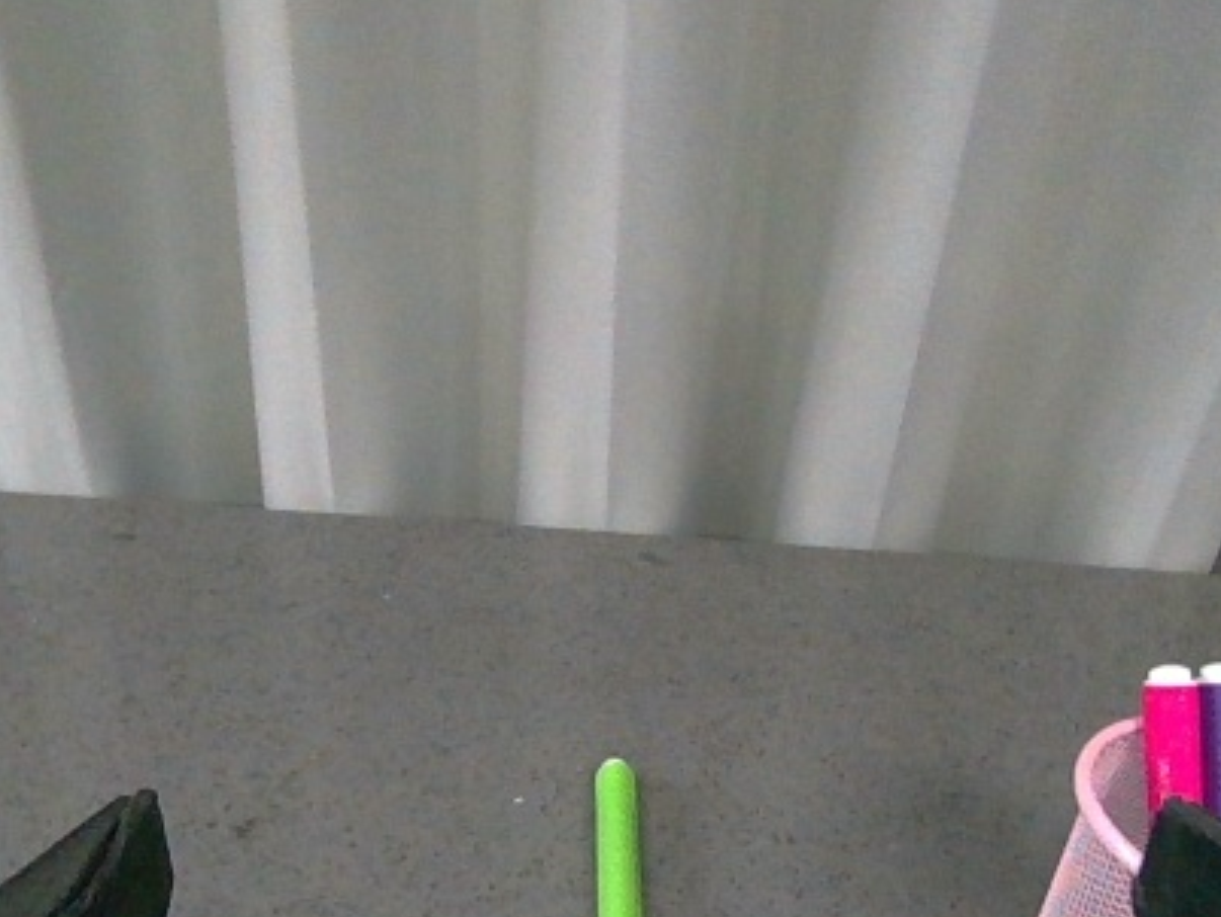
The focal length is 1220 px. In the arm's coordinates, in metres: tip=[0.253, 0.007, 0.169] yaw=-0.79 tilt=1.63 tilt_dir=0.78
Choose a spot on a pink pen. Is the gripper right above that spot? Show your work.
Pink pen: pixel (1173, 709)
Where the gripper would land: below the image
Error right in the image ≈ 0.178 m
Error up in the image ≈ 0.208 m
Image right, in the arm's axes = (cos(yaw), sin(yaw)) = (cos(-0.79), sin(-0.79)) = (0.704, -0.710)
Image up, in the arm's axes = (-sin(yaw), cos(yaw)) = (0.710, 0.704)
Move = error right × image right + error up × image up = 0.178 × (0.704, -0.710) + 0.208 × (0.710, 0.704) = (0.273, 0.020) m
Goal = tip + move = (0.253, 0.007) + (0.273, 0.020) = (0.526, 0.027) m
Length of the move = √(0.273² + 0.020²) = 0.274 m
Lined up (within 0.02 m)? 0.274 ≥ 0.02, so no
